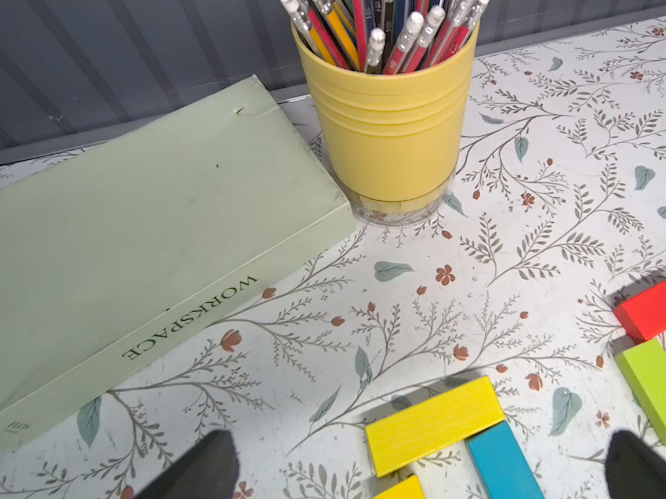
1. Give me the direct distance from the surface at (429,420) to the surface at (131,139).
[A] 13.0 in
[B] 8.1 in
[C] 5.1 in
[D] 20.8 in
[A]
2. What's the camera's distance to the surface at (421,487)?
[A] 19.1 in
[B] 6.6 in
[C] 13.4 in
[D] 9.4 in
[D]
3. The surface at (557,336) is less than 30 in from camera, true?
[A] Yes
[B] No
[A]
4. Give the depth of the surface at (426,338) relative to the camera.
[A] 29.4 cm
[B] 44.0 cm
[A]
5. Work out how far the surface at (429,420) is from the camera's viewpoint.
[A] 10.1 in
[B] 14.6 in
[A]
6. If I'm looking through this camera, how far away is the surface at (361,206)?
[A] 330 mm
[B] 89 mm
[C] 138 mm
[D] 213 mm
[A]
